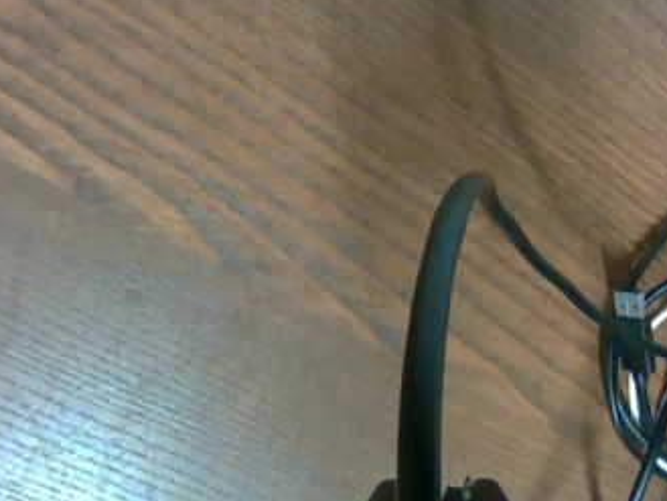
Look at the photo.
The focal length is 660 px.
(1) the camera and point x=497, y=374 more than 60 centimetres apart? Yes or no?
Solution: no
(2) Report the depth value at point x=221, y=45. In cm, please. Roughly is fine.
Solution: around 27 centimetres
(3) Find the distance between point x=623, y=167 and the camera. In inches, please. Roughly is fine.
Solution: around 12 inches
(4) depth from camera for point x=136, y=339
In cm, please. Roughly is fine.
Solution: around 27 centimetres
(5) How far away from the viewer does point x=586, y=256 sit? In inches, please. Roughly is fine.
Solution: around 11 inches
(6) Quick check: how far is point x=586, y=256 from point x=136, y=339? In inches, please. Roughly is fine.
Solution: around 8 inches
